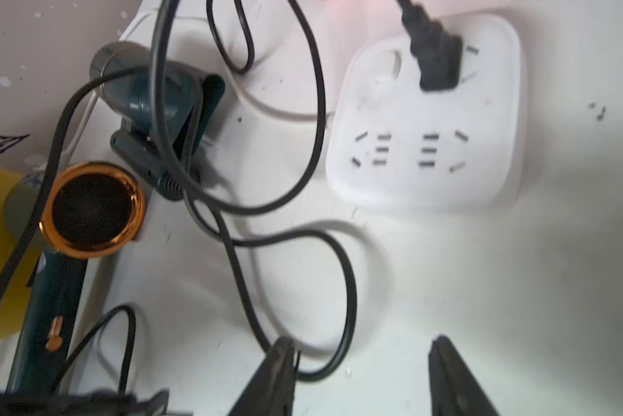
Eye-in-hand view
If you cropped rows off the bottom of the photo one at a time, which of the plug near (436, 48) or the white power strip would disappear first?
(A) the white power strip (B) the plug
A
Pushing it toward the image centre, which direction does the white power strip go: right or left?
(A) left (B) right
A
